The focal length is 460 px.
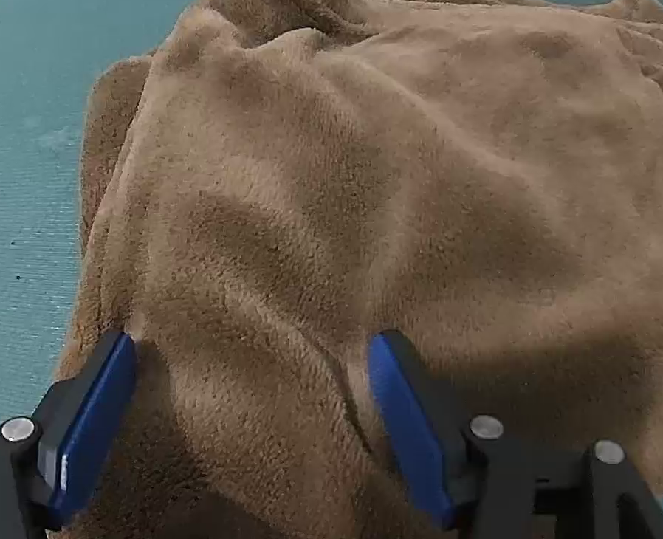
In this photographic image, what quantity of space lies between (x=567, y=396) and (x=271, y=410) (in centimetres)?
8.2

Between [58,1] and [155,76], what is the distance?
180mm

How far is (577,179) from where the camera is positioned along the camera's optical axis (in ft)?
0.469

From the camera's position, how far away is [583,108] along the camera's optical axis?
157mm

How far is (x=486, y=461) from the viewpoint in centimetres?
7.3

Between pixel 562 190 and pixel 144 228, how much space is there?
0.133 meters

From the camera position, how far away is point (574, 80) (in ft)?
0.541

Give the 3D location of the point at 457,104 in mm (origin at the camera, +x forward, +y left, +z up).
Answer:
(148, -46, 56)

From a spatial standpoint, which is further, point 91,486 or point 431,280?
point 431,280

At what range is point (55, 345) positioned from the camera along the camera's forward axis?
153mm

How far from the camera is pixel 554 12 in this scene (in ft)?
0.642

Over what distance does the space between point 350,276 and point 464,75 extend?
0.094 metres

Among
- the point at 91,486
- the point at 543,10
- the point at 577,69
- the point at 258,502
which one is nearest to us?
the point at 91,486

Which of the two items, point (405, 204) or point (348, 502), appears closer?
point (348, 502)

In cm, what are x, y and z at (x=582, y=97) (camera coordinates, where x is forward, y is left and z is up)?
(16.0, -10.9, 6.7)

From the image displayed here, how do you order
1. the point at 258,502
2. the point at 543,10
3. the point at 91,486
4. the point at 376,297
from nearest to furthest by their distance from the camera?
the point at 91,486
the point at 258,502
the point at 376,297
the point at 543,10

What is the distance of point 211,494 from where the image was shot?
95 millimetres

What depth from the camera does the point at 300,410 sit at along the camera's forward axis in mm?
103

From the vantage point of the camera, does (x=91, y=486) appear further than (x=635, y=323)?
No

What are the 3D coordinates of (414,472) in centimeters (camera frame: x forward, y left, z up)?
(8.1, -1.7, -3.9)

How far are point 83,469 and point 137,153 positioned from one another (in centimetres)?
9.3

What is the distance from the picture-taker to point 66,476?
2.44 inches

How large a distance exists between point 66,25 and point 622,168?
1.010 feet
